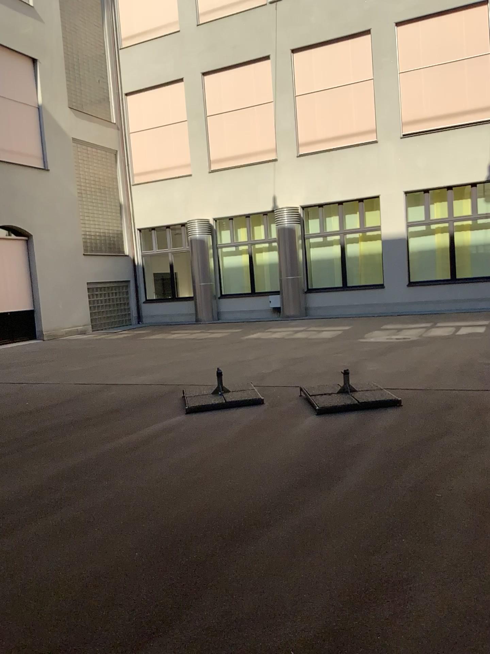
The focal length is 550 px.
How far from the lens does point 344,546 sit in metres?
2.88

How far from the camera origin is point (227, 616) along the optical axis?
2.40 metres

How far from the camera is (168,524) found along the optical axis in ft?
10.9

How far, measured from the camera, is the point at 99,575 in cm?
282

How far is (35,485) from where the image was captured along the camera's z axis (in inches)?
162

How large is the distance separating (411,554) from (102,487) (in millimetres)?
2244

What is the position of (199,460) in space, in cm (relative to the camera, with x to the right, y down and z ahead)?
(-38, 108, 438)

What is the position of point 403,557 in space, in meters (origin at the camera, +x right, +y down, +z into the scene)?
(0.78, 1.16, 2.72)

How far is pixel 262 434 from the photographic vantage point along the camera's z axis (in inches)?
191

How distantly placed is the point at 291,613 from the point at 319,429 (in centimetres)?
253

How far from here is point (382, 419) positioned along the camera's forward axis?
4945mm

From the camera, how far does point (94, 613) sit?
98.7 inches

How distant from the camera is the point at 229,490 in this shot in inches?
148

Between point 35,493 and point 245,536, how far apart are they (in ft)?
5.80

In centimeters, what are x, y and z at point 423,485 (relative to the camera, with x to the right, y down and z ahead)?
(115, 104, 354)
